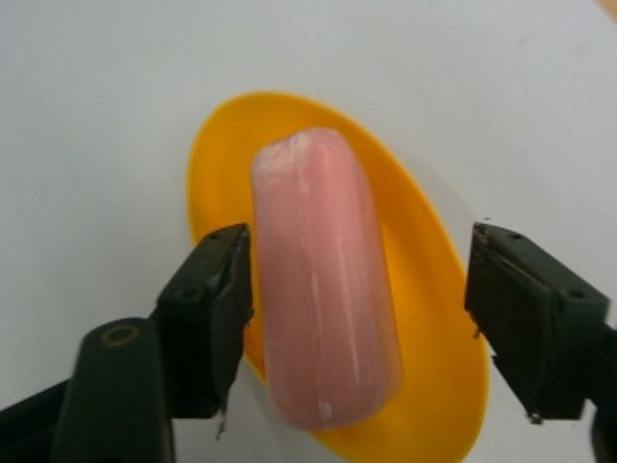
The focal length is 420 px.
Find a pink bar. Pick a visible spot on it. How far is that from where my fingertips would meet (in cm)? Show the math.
Where the fingertips would meet: at (358, 255), depth ≈ 11.2 cm
Pink bar: at (330, 332), depth ≈ 10.2 cm
Forward = object depth − fingertip depth = 10.2 − 11.2 = -1.0 cm
Right of the fingertips ≈ -0.7 cm
Down from the fingertips ≈ 1.8 cm
Straight-line distance = √(forward² + right² + down²) = √((-1.0)² + (-0.7)² + 1.8²) = 2.2 cm
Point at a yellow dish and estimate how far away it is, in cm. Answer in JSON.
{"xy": [423, 429], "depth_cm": 12.7}
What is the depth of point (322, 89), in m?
0.207
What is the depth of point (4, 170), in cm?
19.0
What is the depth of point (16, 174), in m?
0.190
